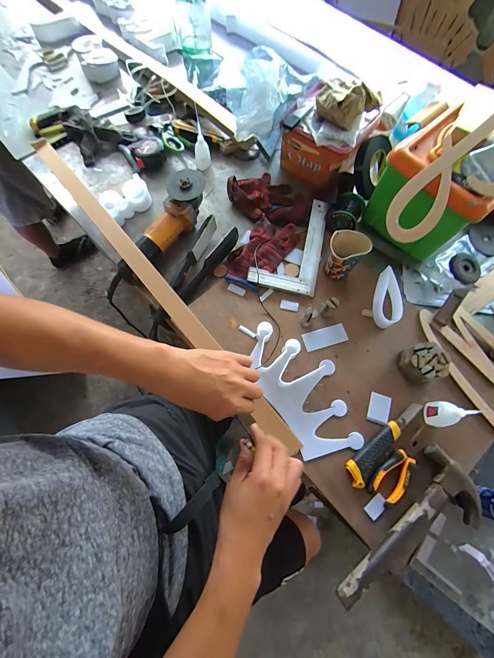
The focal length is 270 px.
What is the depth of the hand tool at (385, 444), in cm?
50.7
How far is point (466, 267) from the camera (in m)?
0.649
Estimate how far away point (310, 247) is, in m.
0.635
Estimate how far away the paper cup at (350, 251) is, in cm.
59.1
